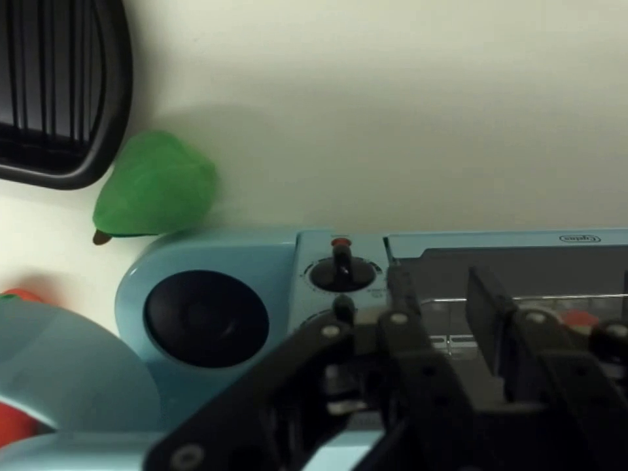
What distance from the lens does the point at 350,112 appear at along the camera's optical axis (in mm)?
318

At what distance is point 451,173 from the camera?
33.3cm

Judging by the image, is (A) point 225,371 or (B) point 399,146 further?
(A) point 225,371

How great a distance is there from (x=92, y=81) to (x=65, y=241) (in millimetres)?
122

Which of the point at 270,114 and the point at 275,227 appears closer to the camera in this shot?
the point at 270,114

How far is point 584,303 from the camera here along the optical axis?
26.5cm

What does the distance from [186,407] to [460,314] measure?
0.225m

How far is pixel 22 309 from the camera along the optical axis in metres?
0.236

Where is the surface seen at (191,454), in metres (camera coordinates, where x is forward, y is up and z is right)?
(0.084, -0.038, -0.021)

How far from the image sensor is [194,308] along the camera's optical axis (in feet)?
1.118

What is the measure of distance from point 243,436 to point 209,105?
0.268 meters

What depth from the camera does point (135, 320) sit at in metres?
0.348

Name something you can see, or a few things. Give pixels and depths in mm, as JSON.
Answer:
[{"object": "knob", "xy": [341, 273], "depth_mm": 260}]

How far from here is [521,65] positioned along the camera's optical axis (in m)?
0.299

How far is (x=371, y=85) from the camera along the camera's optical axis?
0.309m

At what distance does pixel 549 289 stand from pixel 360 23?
0.197 m

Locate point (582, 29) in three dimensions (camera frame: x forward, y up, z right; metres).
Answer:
(0.288, 0.128, 0.167)
